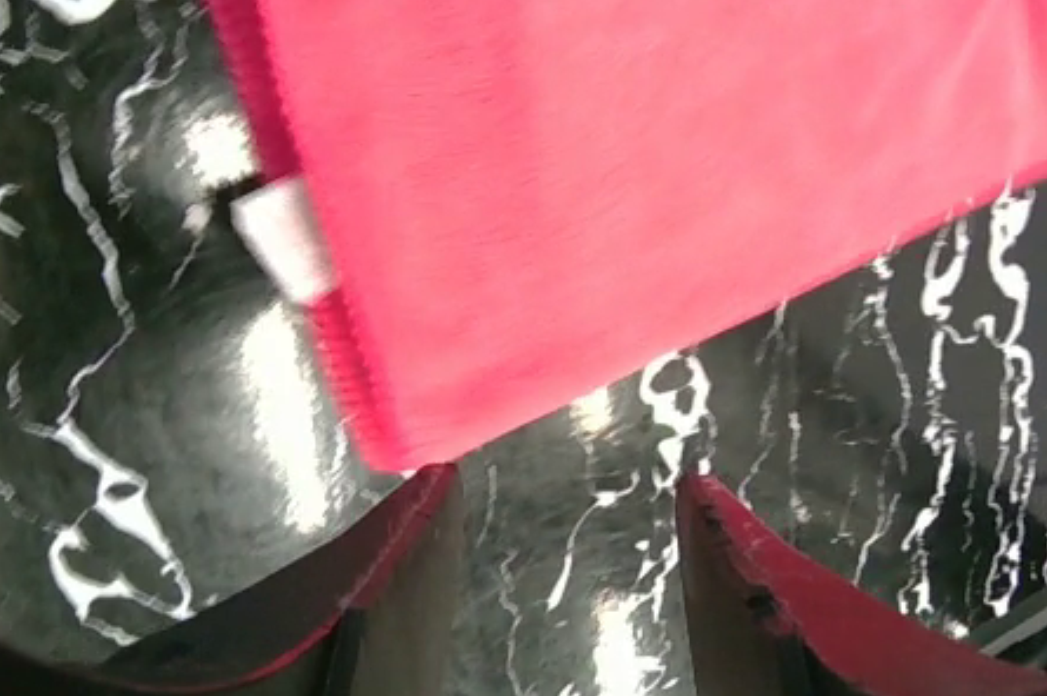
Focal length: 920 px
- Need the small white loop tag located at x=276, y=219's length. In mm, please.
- 27 mm
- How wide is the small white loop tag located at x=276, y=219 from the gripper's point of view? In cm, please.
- 1.6 cm
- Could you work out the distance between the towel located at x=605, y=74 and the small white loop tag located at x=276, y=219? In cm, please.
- 8.9 cm
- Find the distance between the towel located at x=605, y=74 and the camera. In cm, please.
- 23.0 cm
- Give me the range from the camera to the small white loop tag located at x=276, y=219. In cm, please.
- 20.3 cm
